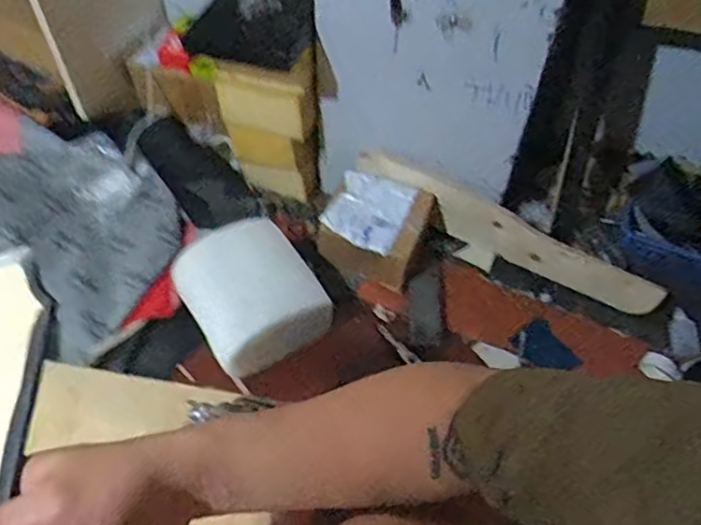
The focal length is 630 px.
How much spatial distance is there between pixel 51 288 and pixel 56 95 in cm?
40.3

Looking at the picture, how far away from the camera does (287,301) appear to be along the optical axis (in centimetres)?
93.3

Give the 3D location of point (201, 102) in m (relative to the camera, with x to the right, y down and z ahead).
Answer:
(-0.281, -0.302, 1.174)

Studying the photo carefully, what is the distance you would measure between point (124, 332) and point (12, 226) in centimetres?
30.5

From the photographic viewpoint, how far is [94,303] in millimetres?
990

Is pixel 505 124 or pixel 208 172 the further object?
pixel 208 172

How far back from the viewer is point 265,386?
928mm

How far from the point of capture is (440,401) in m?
0.419

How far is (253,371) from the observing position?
0.921 metres

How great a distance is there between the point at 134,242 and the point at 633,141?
3.050ft

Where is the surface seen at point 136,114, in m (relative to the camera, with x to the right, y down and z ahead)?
(-0.409, -0.282, 1.181)

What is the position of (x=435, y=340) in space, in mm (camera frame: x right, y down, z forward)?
(132, 121, 992)

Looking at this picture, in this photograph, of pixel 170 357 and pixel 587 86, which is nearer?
pixel 170 357

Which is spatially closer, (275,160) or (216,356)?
(216,356)

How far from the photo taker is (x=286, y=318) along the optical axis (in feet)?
3.049

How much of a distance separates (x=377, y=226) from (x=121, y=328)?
0.428 metres

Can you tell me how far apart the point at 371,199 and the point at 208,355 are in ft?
1.168

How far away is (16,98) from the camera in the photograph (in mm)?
1186

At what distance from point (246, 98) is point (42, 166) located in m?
0.437

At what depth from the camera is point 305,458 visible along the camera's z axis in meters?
0.397

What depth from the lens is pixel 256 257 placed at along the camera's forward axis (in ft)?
3.114
